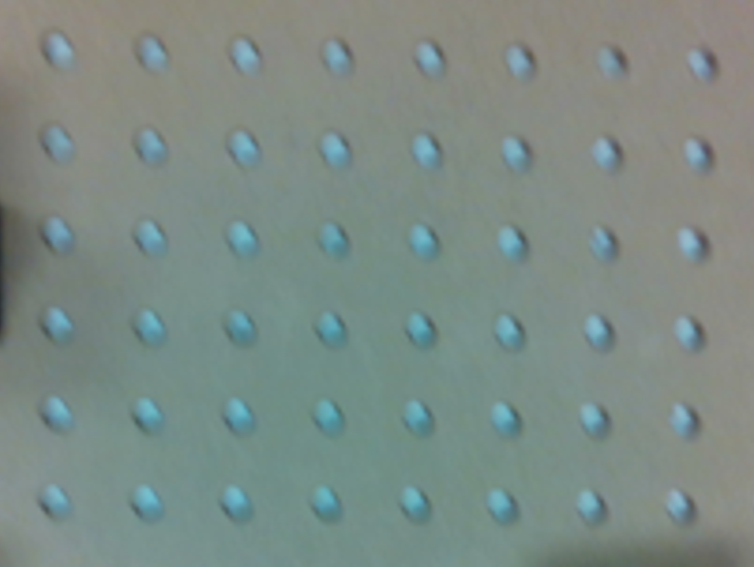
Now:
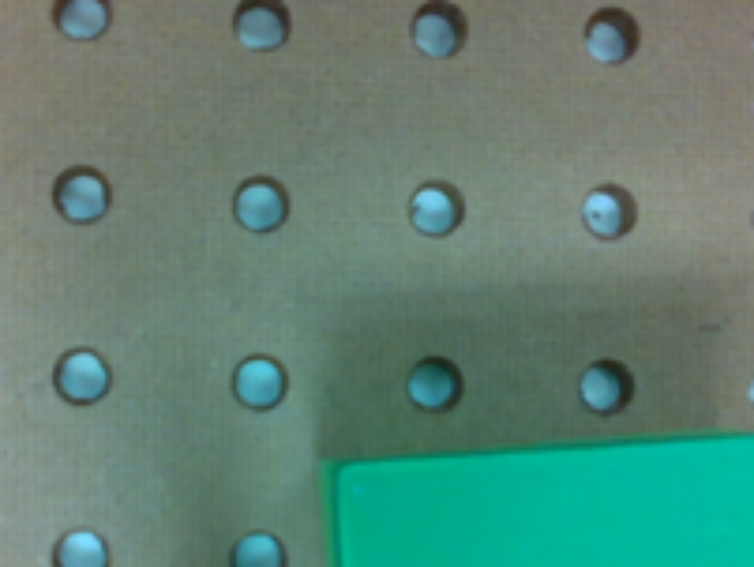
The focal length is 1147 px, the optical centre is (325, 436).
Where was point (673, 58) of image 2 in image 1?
[715, 427]
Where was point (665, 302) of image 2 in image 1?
[709, 551]
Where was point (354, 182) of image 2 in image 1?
[549, 493]
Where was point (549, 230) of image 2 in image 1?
[649, 516]
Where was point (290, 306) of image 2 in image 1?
[516, 554]
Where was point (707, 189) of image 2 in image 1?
[732, 494]
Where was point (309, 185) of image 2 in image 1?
[526, 495]
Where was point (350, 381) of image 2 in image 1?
out of view
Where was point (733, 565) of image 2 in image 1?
out of view
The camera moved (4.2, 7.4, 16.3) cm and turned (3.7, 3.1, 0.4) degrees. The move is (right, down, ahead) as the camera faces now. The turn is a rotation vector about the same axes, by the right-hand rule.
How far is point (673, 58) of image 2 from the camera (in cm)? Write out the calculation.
Same point in image 1: (715, 427)
Lens distortion: small
With the camera's turn undone = (715, 427) rotated by (-3.7, -3.1, -0.4) degrees = (648, 498)
Disparity in y = 498 − 58 = 440 px
Pixels from centre = 498 − 436 = 62 px
Depth = (focal length × move down − pixels from centre × move ahead) ÷ disparity = (1147 × 7.4 − 62 × 16.3) ÷ 440 = (8487.8 − 1010.6) ÷ 440 = 7477.2 ÷ 440 = 17.0 cm
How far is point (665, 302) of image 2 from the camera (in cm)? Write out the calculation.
Same point in image 1: (709, 551)
Lens distortion: small
With the camera's turn undone = (709, 551) rotated by (-3.7, -3.1, -0.4) degrees = (645, 621)
Disparity in y = 621 − 302 = 319 px
Pixels from centre = 621 − 436 = 185 px
Depth = (focal length × move down − pixels from centre × move ahead) ÷ disparity = (1147 × 7.4 − 185 × 16.3) ÷ 319 = (8487.8 − 3015.5) ÷ 319 = 5472.3 ÷ 319 = 17.2 cm
